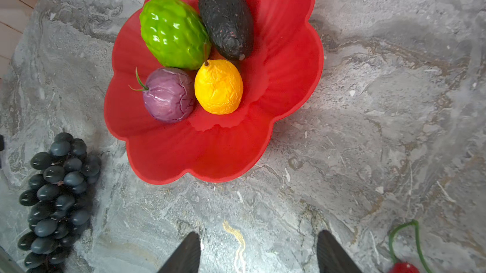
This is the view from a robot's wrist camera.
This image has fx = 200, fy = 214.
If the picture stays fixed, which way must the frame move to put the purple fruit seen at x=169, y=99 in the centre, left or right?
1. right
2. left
2
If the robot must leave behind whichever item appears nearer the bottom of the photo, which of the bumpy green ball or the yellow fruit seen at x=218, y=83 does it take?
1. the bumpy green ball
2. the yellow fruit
1
